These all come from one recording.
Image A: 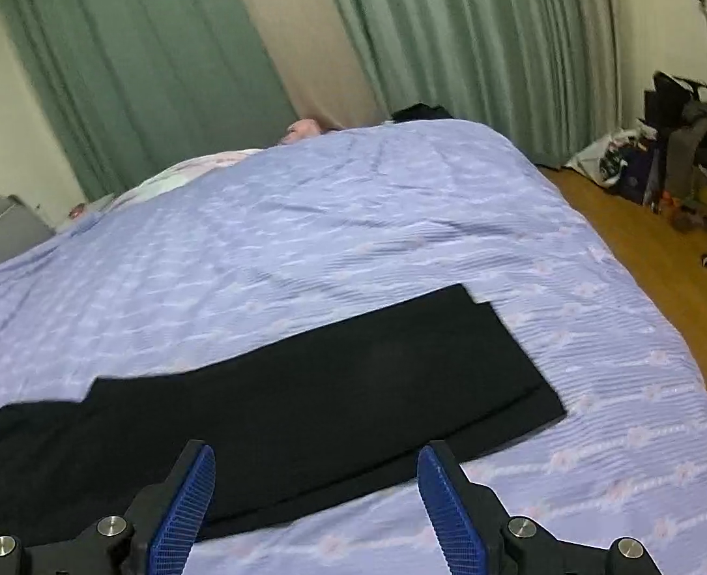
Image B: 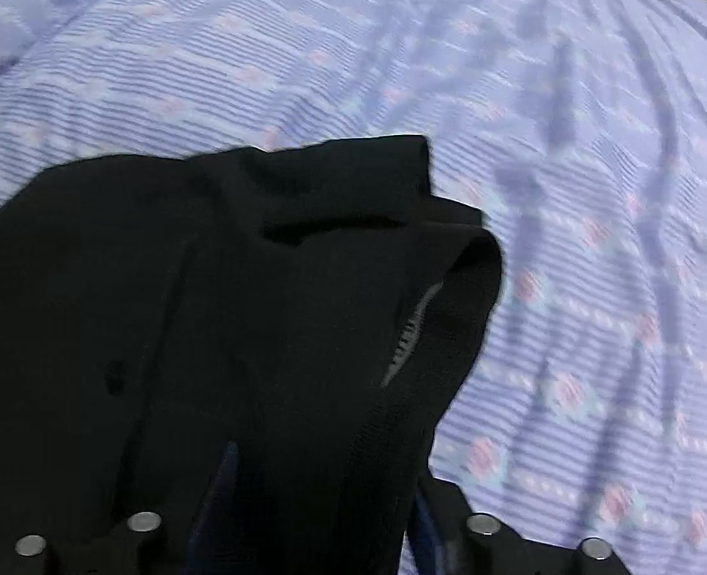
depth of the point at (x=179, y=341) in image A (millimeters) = 545
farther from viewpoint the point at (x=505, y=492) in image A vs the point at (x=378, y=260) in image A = point at (x=378, y=260) in image A
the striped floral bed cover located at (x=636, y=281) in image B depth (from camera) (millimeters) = 203
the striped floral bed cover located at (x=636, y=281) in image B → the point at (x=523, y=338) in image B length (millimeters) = 90
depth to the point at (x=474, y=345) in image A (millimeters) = 435
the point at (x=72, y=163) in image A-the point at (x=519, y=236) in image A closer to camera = point at (x=519, y=236) in image A
